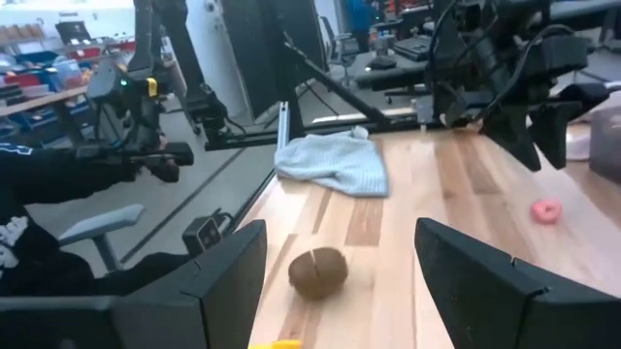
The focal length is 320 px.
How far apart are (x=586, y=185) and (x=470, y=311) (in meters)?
0.490

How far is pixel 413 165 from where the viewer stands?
1.901ft

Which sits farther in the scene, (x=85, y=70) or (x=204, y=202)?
(x=85, y=70)

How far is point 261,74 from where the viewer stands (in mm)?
3706

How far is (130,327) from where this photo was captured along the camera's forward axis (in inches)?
1.58

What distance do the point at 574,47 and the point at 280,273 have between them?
40.9cm

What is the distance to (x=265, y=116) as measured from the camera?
417.4 centimetres

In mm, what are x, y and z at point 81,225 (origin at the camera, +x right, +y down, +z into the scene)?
(-671, 141, 914)

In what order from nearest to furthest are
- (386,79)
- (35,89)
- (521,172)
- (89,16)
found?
(521,172) → (386,79) → (35,89) → (89,16)

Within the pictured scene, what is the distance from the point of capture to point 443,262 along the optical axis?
0.086 metres

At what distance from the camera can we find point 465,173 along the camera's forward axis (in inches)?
20.42

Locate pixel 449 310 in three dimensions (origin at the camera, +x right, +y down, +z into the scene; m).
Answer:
(0.037, 0.036, 0.084)

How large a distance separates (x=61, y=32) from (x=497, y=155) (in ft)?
16.001

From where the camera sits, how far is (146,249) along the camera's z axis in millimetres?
2067

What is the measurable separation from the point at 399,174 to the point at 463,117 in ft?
0.642

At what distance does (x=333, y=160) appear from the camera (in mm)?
637

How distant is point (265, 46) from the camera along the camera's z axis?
0.713m

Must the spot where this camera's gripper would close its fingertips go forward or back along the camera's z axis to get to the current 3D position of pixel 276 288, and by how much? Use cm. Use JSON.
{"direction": "forward", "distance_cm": 26.8}

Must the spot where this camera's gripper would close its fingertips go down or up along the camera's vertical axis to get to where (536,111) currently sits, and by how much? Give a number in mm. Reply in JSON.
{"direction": "up", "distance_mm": 100}

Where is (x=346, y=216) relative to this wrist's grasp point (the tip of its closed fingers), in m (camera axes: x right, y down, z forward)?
(0.042, 0.041, 0.369)

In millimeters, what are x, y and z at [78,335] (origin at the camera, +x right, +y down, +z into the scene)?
(-27, 18, 36)

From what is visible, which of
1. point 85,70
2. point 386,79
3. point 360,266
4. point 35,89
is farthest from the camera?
point 85,70

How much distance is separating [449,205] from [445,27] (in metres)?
0.365

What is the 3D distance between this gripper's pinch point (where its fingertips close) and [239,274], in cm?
4.3

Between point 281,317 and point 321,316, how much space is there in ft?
0.143

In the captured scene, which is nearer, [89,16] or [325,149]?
[325,149]

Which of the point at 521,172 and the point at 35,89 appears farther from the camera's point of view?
the point at 35,89
